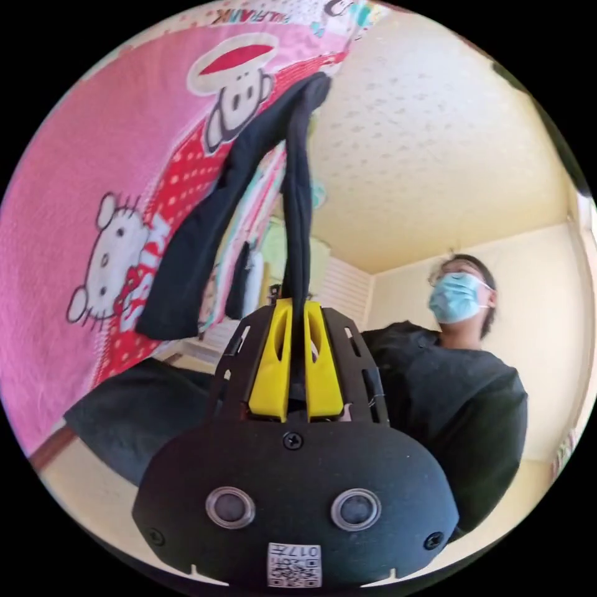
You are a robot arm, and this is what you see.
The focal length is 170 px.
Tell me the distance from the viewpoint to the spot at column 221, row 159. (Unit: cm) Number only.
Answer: 21
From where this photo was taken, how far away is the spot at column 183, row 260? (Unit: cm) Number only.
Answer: 21
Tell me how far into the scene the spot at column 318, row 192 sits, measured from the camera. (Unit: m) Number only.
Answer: 1.22
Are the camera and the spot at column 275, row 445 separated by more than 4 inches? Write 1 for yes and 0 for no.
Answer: 0
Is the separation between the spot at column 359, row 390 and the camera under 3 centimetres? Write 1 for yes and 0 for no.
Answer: 0
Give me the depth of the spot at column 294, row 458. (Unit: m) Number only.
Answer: 0.04
